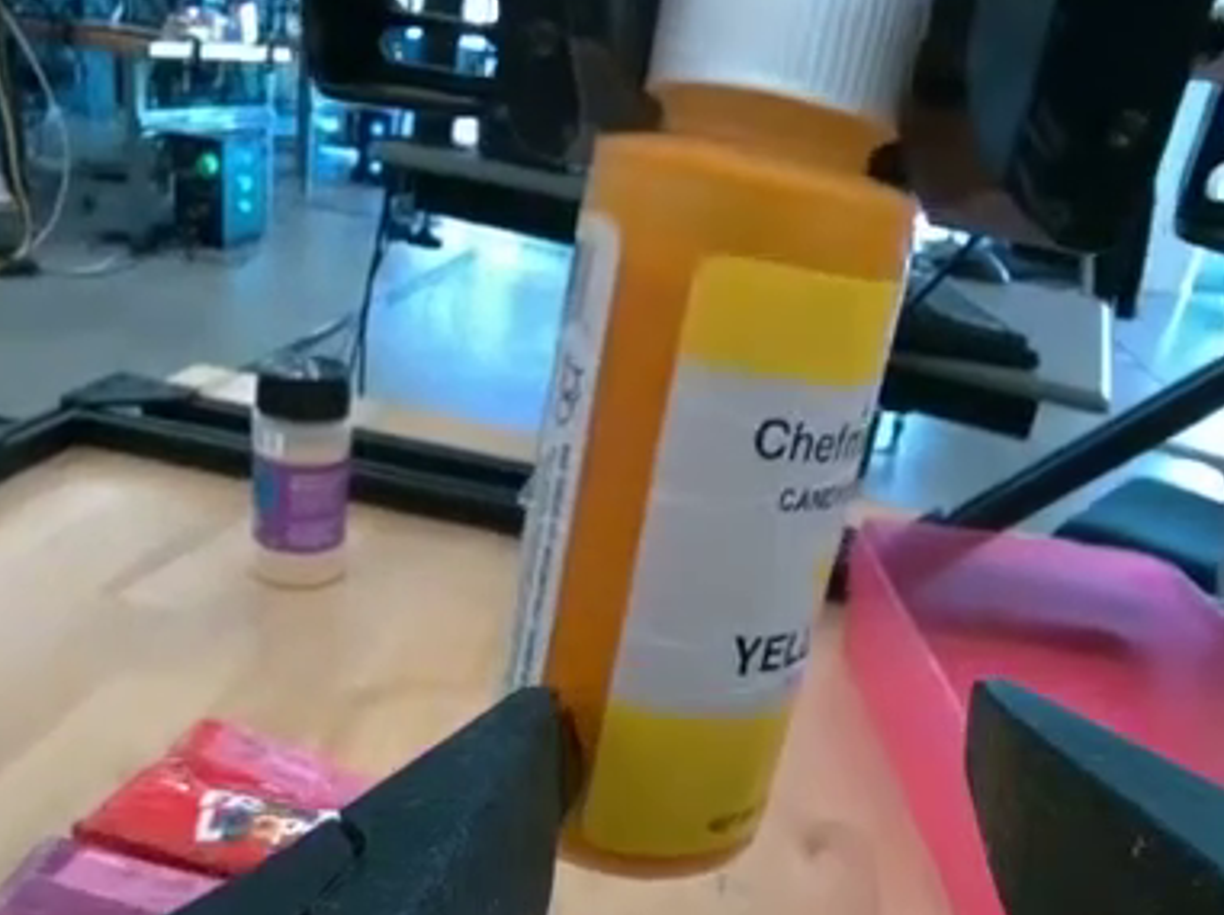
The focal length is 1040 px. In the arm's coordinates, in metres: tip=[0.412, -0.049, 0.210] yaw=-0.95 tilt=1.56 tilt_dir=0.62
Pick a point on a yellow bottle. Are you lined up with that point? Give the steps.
Yellow bottle: at (701, 479)
Going straight down, the gripper lands at: (757, 718)
Offset right in the image: about -0.011 m
Offset up in the image: about -0.005 m, ignoring height (the point only appears above the landing spot because of the viewpoint)
Image right, in the arm's axes = (cos(yaw), sin(yaw)) = (cos(-0.95), sin(-0.95)) = (0.582, -0.813)
Image up, in the arm's axes = (-sin(yaw), cos(yaw)) = (0.813, 0.582)
Move = offset right * image right + offset up * image up = -0.011 * (0.582, -0.813) + (-0.005) * (0.813, 0.582) = (-0.010, 0.006) m
New position = tip + move = (0.412, -0.049) + (-0.010, 0.006) = (0.402, -0.043) m
Length of the move = sqrt((-0.010)^2 + 0.006^2) = 0.012 m
Lined up (within 0.02 m)? 0.012 < 0.02, so yes
